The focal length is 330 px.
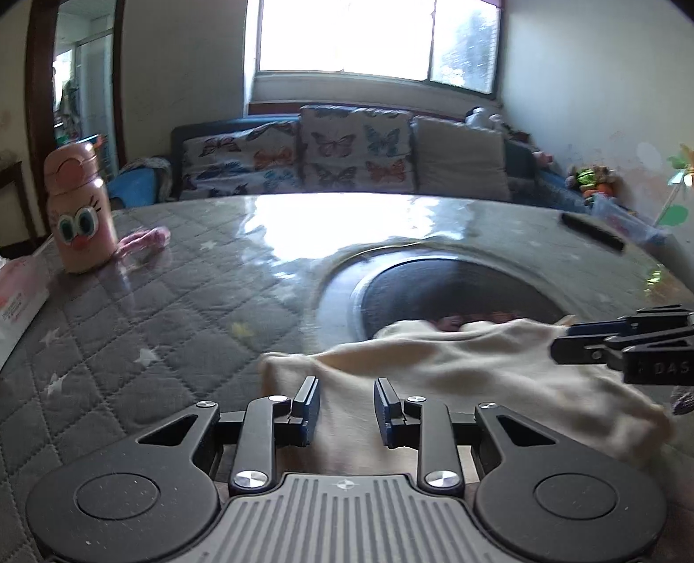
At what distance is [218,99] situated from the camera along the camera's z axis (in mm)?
1619

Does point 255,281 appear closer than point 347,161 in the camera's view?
Yes

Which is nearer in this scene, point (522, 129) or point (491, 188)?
point (491, 188)

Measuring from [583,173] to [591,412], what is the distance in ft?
7.020

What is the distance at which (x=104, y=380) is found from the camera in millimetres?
187

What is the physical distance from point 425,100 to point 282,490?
2869mm

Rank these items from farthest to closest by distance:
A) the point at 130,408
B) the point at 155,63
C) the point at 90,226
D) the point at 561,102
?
the point at 561,102
the point at 155,63
the point at 90,226
the point at 130,408

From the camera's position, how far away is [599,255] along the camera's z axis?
0.462 m

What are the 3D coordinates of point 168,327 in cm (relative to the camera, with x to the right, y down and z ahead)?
(-15.0, 3.6, 24.4)

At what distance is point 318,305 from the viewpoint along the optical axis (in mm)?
284

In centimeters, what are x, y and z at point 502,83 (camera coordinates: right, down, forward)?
(140.2, -183.7, 235.6)

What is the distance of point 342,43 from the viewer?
215.8 cm

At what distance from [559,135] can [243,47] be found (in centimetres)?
217.8

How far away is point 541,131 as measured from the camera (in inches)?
80.04

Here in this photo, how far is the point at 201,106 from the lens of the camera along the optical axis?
160.5 cm

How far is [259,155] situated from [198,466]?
5.671ft

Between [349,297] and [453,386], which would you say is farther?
[349,297]

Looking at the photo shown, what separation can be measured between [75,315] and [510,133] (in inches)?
97.76

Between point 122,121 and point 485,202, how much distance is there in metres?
2.072

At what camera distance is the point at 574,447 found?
0.058m

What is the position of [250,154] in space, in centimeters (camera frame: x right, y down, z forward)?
(-50.0, -66.7, 156.9)

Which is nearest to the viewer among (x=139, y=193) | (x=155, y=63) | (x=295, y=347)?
(x=295, y=347)

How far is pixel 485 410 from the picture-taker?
0.284 ft
